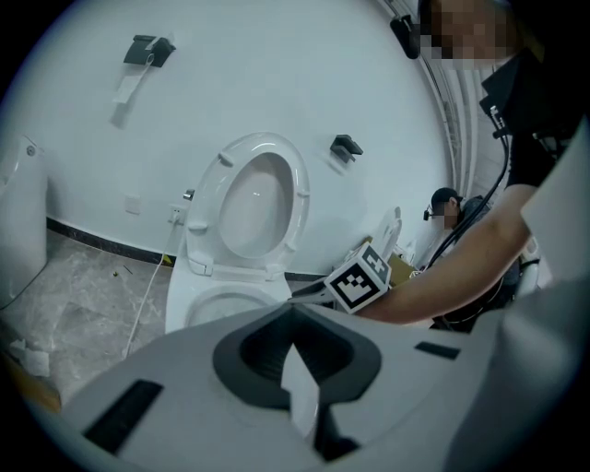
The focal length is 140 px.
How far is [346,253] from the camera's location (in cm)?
135.7

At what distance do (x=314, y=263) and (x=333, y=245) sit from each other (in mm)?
227

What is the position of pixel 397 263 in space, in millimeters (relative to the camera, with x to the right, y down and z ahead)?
(902, 238, 1034)

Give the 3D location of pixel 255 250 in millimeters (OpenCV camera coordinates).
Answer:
(-125, 48, 448)

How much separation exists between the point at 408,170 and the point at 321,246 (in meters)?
1.267

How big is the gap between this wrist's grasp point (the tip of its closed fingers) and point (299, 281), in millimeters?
1188

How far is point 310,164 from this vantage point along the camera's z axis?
29.53 inches

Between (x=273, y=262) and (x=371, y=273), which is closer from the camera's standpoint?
(x=371, y=273)

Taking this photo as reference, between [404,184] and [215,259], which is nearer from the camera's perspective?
[215,259]

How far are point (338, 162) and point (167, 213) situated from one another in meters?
1.030

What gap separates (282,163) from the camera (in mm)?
394

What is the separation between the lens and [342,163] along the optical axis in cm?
82.6

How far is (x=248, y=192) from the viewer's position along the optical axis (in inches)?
16.11

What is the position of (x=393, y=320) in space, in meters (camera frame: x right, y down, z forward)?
(0.152, 0.129, 0.167)

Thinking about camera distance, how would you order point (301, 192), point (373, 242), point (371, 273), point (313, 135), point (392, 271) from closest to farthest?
point (371, 273) → point (301, 192) → point (313, 135) → point (373, 242) → point (392, 271)

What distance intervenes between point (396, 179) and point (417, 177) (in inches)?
20.29

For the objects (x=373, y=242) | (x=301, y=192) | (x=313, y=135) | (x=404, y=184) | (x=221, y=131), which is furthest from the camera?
(x=404, y=184)

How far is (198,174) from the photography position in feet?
1.801

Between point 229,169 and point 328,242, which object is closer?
point 229,169

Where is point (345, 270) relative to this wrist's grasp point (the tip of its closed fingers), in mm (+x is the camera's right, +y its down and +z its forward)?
(63, -5, 72)

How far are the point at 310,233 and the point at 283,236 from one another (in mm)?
593

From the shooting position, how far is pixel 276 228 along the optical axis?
48.0cm

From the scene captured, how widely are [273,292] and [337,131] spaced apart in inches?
36.28

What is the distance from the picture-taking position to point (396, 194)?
125.0cm

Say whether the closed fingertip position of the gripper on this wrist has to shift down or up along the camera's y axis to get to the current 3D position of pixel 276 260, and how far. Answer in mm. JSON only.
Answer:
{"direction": "down", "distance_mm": 33}

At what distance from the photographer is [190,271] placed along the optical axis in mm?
343

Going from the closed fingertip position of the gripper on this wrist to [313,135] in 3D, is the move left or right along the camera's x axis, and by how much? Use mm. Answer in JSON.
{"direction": "right", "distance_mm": 103}
